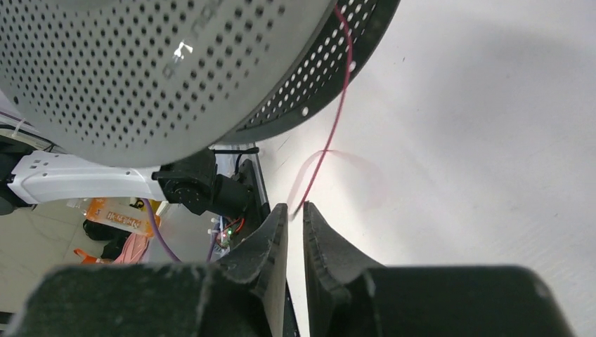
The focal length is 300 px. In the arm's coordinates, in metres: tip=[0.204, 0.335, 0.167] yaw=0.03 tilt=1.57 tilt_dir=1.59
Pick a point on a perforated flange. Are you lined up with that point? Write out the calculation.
Perforated flange: at (135, 77)
Spot straight below the gripper: (295, 207)
Gap right in the image ≈ 0.016 m, ignoring height (the point only appears left of the landing spot because of the viewpoint)
Gap up in the image ≈ 0.006 m
Image right, in the arm's axes = (cos(yaw), sin(yaw)) = (cos(0.03), sin(0.03)) = (1.000, 0.030)
Image up, in the arm's axes = (-sin(yaw), cos(yaw)) = (-0.030, 1.000)
Move = gap right * image right + gap up * image up = 0.016 * (1.000, 0.030) + 0.006 * (-0.030, 1.000) = (0.016, 0.006) m
Goal = tip + move = (0.204, 0.335) + (0.016, 0.006) = (0.220, 0.341) m
Distance to move = sqrt(0.016^2 + 0.006^2) = 0.017 m
Lined up (within 0.02 m)? 0.017 < 0.02, so yes
